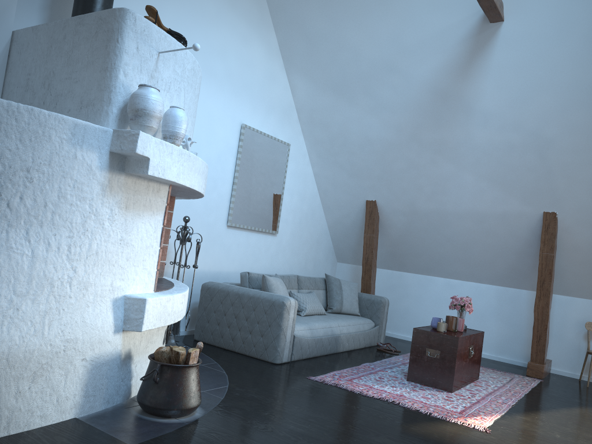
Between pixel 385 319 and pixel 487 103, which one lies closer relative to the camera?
pixel 487 103

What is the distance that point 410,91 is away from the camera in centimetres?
580

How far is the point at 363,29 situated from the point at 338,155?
1.72 meters

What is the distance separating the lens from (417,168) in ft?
20.8

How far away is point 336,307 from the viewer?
20.7 feet

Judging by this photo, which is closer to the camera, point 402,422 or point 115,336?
point 115,336

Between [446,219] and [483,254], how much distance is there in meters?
0.66

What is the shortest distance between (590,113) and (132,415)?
4.81m

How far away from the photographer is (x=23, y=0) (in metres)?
3.80

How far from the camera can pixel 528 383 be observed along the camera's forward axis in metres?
5.39

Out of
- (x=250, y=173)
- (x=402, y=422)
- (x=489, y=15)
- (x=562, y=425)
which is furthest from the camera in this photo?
(x=250, y=173)

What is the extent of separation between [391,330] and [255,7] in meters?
4.72

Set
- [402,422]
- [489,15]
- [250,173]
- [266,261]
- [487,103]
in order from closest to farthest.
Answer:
[402,422] < [489,15] < [487,103] < [250,173] < [266,261]

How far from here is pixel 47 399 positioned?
8.56 ft

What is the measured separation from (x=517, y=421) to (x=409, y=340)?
11.1 feet

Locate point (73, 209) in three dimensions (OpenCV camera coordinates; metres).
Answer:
(-1.19, -0.07, 2.75)

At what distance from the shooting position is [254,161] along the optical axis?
6118 millimetres

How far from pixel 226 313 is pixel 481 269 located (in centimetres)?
353

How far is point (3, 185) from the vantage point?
252 centimetres

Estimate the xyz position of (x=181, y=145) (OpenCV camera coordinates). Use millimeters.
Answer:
(-751, -501, 3356)

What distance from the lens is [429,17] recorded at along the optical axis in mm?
5242

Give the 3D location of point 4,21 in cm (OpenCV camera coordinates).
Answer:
(-200, -138, 352)

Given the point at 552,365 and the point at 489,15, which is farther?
the point at 552,365
